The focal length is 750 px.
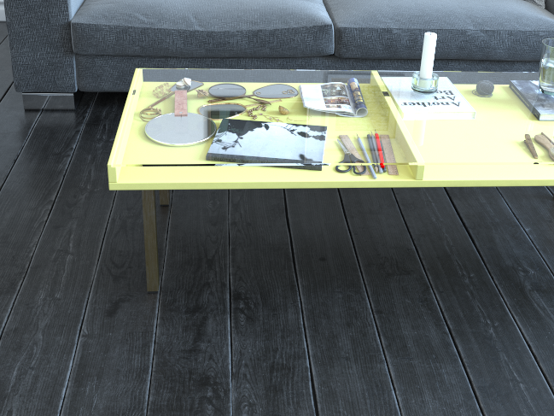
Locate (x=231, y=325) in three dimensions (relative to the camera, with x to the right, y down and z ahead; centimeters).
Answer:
(-11, 28, 183)

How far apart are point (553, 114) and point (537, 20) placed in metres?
8.83

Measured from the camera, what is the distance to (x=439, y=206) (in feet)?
7.63

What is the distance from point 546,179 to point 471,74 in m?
11.0

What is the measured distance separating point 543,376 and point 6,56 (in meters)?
2.66

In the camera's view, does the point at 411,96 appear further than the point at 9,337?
Yes

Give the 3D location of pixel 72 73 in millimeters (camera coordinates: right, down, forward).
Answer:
(-750, -498, 2778)

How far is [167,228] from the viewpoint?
2.19 metres

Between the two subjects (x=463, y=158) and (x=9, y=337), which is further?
(x=463, y=158)

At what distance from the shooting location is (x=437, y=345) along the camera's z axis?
1778mm

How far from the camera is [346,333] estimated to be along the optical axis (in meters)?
1.81

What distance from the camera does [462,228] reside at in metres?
2.22

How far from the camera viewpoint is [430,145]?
11.3m

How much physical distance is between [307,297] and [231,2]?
142 centimetres

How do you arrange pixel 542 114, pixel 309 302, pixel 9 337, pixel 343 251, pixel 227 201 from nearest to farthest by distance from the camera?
pixel 9 337
pixel 309 302
pixel 343 251
pixel 227 201
pixel 542 114

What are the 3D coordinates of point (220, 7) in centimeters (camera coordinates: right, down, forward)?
(-22, -77, 283)

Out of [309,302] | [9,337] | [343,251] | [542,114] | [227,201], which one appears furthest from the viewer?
[542,114]

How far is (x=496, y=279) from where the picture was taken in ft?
6.58

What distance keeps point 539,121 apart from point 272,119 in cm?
409

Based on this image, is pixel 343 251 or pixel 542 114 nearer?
pixel 343 251

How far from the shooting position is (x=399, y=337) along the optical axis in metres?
1.80

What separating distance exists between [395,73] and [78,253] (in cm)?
1091

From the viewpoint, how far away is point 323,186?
172 cm
